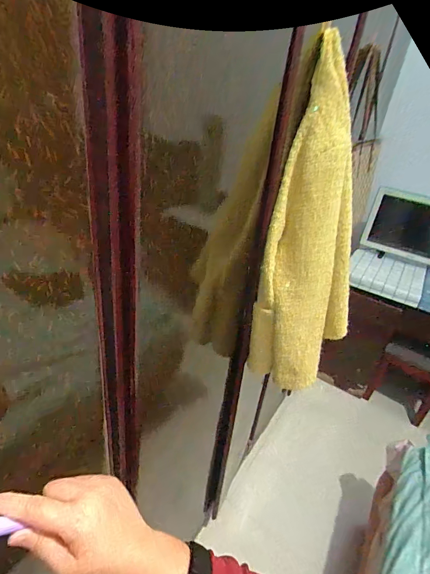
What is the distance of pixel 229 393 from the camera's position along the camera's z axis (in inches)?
40.42

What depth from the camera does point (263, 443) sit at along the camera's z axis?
5.114 feet

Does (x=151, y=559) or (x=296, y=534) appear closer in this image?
(x=151, y=559)

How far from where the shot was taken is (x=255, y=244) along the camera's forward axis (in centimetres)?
77.5

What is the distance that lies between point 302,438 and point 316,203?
124.1cm

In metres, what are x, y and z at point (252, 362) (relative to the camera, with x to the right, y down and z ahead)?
(0.101, 0.202, 0.911)

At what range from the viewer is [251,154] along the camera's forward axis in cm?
72.6

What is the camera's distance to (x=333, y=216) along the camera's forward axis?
2.364ft

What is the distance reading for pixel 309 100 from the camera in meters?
0.663

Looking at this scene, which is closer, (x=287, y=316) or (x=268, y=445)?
(x=287, y=316)

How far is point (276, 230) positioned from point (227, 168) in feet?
0.626

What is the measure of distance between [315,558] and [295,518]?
0.508ft

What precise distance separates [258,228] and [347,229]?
19.2cm

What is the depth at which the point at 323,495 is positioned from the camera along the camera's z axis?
1.514 meters

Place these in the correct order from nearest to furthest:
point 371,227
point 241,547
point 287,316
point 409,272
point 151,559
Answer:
point 151,559 → point 287,316 → point 241,547 → point 409,272 → point 371,227

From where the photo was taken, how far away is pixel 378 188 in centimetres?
179.5

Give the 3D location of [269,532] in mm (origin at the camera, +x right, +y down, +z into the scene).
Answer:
(237, 1075, 1492)

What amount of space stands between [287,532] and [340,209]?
1.462m

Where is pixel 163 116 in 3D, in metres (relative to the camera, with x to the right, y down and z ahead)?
(-0.125, -0.411, 0.824)

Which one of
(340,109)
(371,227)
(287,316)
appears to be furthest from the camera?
(371,227)

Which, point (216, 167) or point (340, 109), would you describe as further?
point (216, 167)

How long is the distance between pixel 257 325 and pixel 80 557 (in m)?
0.605

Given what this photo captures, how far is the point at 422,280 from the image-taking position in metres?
1.584
